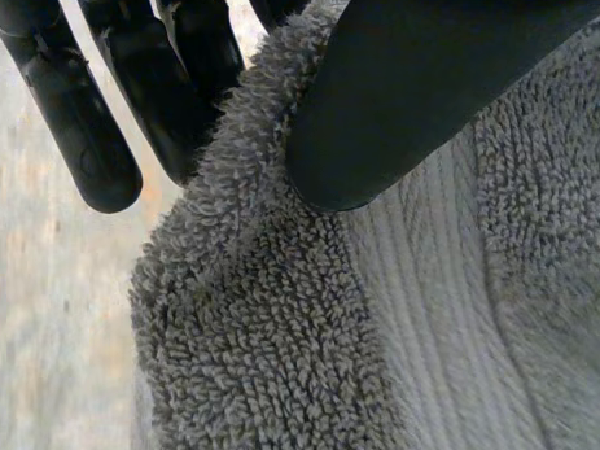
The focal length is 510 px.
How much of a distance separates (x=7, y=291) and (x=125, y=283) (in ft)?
0.437

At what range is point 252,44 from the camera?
65.9 centimetres

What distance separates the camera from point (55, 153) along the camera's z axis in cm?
59.2

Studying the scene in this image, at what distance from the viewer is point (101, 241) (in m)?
0.567

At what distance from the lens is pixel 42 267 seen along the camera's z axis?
21.87 inches

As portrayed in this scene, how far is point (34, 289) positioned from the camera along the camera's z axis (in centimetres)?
54.9

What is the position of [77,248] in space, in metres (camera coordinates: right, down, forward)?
(-0.255, 0.027, 0.564)

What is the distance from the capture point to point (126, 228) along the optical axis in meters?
0.573

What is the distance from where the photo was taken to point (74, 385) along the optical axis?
0.526 meters

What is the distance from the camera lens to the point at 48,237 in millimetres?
564

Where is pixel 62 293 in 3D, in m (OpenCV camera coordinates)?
(-0.264, 0.077, 0.549)

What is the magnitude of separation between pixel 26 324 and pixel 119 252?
0.126 m

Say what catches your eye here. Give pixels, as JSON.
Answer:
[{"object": "towel", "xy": [359, 322]}]

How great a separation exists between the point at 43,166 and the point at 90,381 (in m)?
0.258

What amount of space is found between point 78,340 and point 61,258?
94 mm
